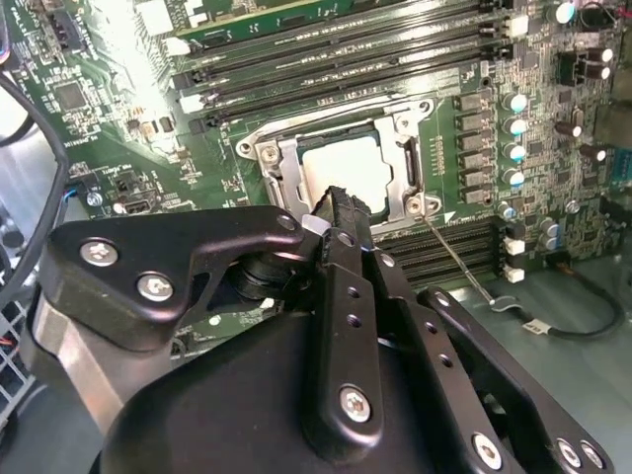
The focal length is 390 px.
Input: Say the depth of the cpu cover at pixel (278, 164). Use m. Digits only.
Output: 0.203
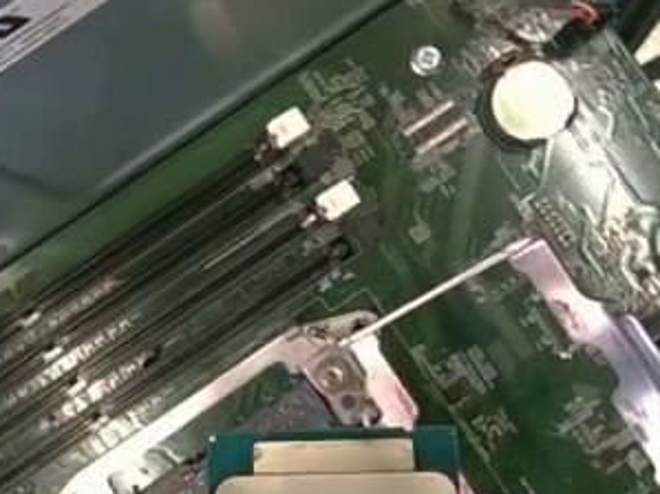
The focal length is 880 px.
Input: Say the depth of the surface at (389, 278). Use m. Digits only.
Output: 0.220
